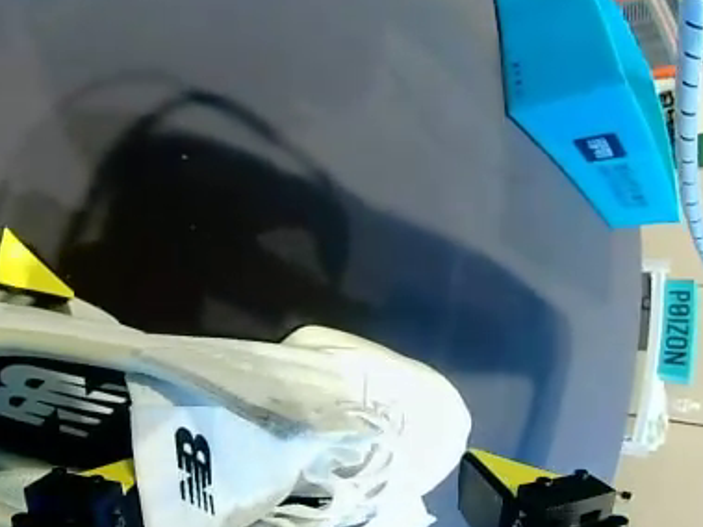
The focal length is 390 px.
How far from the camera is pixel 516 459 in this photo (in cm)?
35.6

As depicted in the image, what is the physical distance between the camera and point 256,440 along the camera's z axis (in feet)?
0.346

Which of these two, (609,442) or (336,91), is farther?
(609,442)

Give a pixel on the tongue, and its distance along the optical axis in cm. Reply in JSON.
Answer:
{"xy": [190, 479], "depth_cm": 8.7}

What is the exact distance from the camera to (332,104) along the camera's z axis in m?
0.242

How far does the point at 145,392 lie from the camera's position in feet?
0.284

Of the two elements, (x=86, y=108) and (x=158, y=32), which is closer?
(x=86, y=108)

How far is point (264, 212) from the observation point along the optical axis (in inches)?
8.24

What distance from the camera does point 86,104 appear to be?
0.501 ft

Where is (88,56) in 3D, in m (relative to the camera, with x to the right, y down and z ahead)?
(-0.135, -0.117, 0.152)

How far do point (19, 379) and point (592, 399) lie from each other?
0.666 m

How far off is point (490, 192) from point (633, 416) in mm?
1620

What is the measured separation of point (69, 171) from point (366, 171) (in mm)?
178

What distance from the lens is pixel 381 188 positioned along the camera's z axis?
25.9 cm

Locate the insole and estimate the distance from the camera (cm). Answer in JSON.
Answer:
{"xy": [47, 399], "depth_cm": 10.4}

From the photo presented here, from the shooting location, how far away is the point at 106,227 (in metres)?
0.159

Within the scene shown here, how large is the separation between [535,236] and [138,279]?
37.2 centimetres

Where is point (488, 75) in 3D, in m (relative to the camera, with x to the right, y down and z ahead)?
(0.147, -0.204, 0.365)

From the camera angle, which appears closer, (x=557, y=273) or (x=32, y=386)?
(x=32, y=386)
